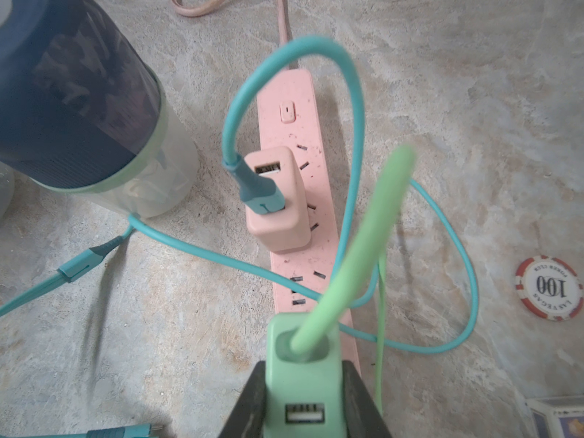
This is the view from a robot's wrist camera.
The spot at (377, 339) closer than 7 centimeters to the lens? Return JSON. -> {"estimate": false}
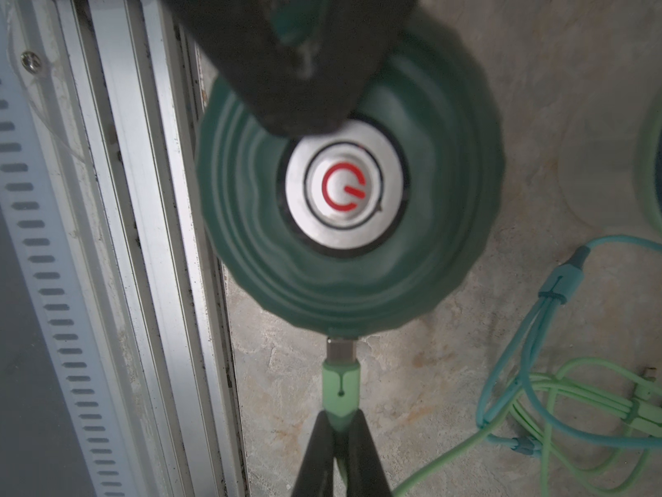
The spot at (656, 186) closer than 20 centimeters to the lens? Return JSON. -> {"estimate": true}
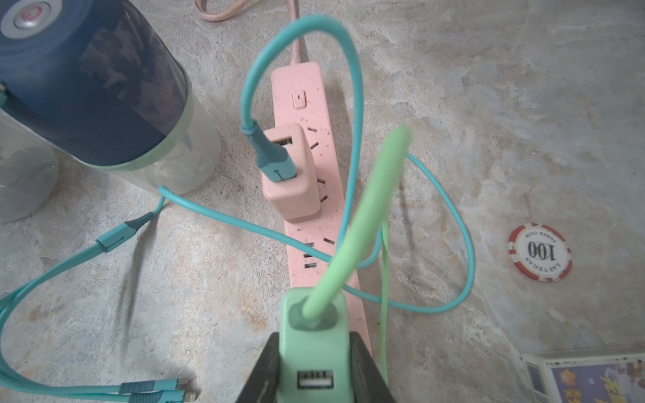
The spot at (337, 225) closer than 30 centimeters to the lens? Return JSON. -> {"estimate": true}
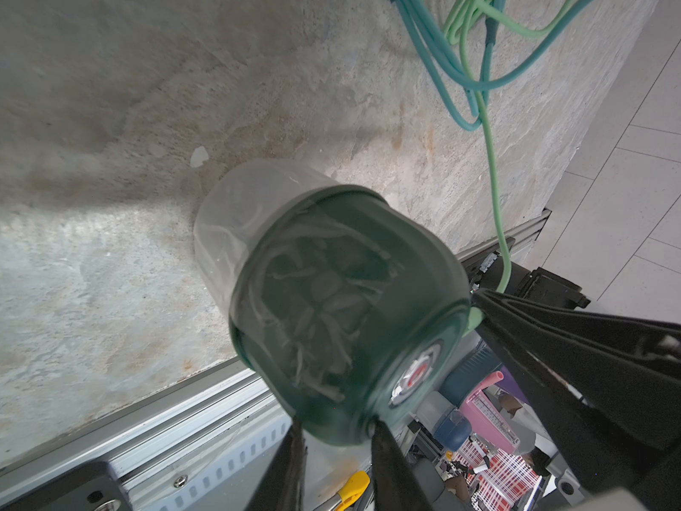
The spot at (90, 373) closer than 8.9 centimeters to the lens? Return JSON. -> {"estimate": false}
